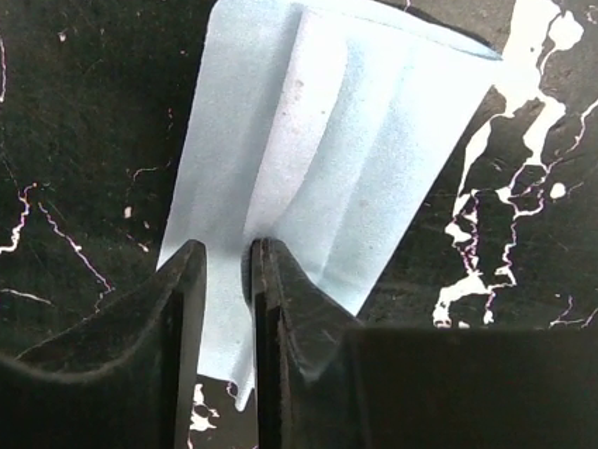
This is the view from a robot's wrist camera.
The camera sees the cloth near (358,127) at a depth of 14.3cm.
The estimated depth of the spot at (113,114) from the camera is 14.3cm.
As far as I can tell, the spot at (541,102) is 13.9cm from the camera.
